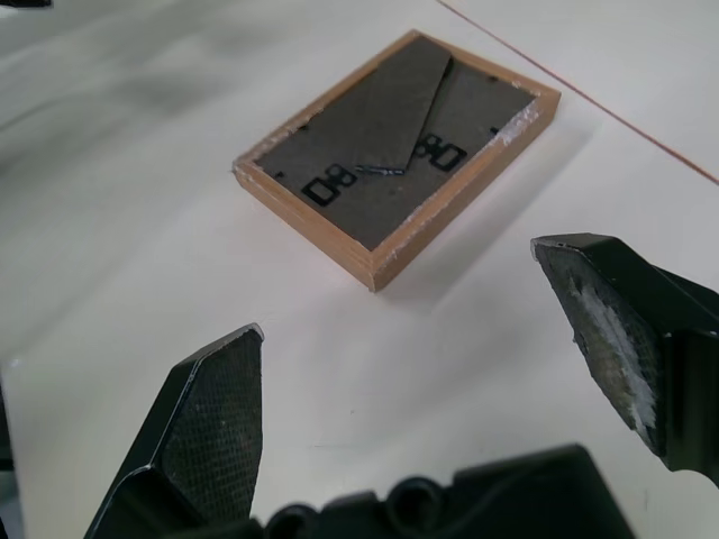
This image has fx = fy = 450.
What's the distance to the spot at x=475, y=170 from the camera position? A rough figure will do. Around 22 cm.
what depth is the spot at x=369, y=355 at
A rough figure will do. Around 20 cm.
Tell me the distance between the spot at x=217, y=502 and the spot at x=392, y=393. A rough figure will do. Around 13 cm.
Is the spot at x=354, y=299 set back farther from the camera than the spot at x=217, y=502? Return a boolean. True
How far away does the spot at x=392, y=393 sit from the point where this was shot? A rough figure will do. Around 19 cm.
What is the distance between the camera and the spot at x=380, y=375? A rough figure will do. Around 19 cm.
